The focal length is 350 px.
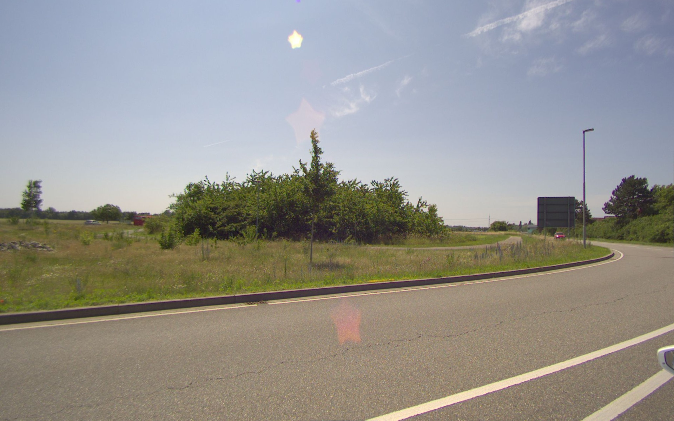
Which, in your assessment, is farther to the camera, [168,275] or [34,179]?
[34,179]

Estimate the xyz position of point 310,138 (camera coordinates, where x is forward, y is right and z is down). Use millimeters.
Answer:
(15120, -1265, -3139)

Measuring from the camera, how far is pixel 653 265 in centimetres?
1329

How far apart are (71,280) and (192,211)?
29967 mm

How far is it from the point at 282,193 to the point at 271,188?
1.88 metres

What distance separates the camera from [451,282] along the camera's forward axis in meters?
9.10

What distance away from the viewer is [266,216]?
118 feet

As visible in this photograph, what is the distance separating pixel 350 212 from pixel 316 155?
721 inches

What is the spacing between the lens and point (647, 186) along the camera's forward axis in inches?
2753

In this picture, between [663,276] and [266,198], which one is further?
[266,198]

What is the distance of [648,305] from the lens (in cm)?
641

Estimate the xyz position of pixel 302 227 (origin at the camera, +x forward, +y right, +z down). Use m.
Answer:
(36.74, -3.91, 1.50)

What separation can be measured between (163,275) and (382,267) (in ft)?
22.2

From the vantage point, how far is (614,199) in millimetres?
72898

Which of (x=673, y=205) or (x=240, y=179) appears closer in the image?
(x=240, y=179)

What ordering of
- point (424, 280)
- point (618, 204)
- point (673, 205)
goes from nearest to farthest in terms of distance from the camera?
point (424, 280), point (673, 205), point (618, 204)

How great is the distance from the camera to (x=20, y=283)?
7.49m

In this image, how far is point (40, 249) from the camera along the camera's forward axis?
1514cm

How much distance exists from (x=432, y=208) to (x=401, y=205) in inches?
130

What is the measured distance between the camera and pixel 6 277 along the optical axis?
7733 millimetres

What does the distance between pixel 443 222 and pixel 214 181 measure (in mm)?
30188

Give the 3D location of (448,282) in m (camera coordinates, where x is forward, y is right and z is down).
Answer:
(9.14, 2.89, 1.77)

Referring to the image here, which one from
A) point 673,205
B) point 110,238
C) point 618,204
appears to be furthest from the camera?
point 618,204
